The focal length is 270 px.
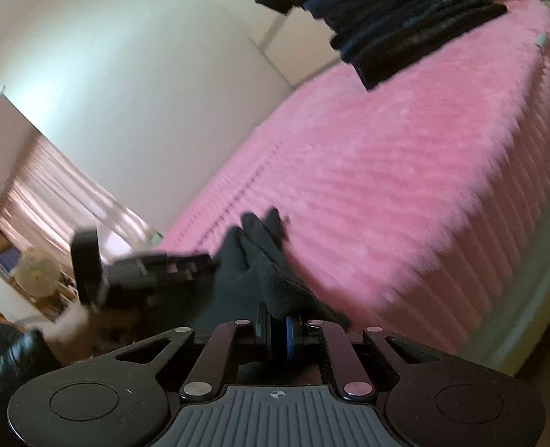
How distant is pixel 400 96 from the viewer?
0.967ft

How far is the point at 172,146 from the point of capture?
129.2cm

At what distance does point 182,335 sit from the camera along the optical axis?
0.080 metres

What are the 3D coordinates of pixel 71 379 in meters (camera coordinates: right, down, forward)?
(-0.053, 0.039, 0.046)

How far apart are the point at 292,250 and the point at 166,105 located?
128.3cm

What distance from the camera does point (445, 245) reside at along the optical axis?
139 mm

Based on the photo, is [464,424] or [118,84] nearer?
[464,424]

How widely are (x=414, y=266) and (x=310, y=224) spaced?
0.130 meters

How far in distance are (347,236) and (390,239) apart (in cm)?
4.3

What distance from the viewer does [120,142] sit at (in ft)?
4.013

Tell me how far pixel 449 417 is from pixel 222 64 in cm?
147.4

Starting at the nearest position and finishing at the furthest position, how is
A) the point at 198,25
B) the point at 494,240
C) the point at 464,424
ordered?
the point at 464,424 < the point at 494,240 < the point at 198,25

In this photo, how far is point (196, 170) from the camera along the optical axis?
1.358m

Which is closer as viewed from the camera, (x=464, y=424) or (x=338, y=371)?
(x=464, y=424)

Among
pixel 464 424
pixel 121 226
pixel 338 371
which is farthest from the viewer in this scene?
pixel 121 226

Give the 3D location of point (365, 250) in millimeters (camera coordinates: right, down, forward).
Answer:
(61, 18, 177)

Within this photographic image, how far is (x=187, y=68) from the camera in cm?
116.9

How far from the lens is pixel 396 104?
0.942ft

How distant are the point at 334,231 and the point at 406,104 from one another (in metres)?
0.183

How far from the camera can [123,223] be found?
2.050 m

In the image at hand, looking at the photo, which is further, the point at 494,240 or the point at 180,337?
the point at 494,240

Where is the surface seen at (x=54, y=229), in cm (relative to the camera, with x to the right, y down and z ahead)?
(-199.7, 1.0, 186.6)

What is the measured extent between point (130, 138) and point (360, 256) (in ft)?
4.624
